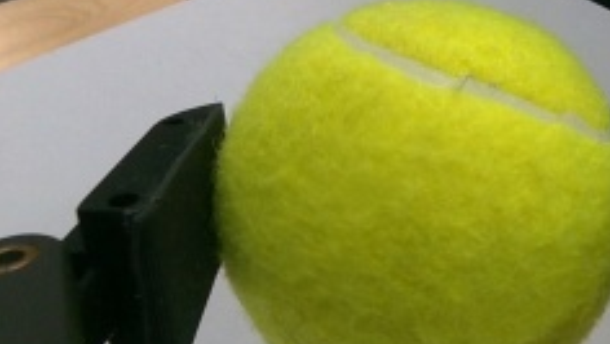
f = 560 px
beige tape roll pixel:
no beige tape roll in this image
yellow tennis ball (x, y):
420,197
